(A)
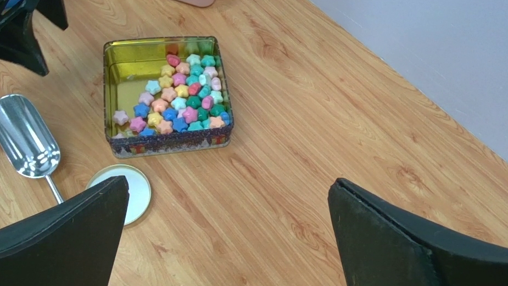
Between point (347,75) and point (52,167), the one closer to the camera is point (52,167).
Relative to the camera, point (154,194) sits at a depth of 46.8 cm.
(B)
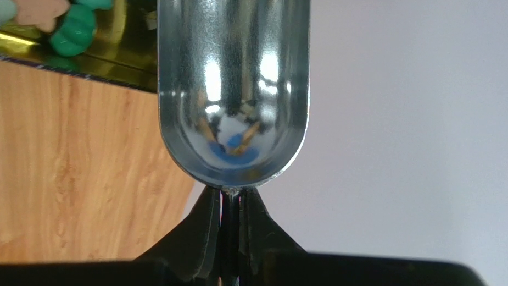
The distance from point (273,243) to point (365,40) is 47.6 cm.
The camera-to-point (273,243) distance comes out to 8.0 cm.
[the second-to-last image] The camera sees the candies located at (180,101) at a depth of 52.4 cm.
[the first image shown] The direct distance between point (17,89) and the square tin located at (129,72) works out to 16.7 cm.
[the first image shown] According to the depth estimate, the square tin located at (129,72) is 54.7 cm from the camera.
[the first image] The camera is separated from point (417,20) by 56.8 cm.
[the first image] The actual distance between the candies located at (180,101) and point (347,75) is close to 29.5 cm.
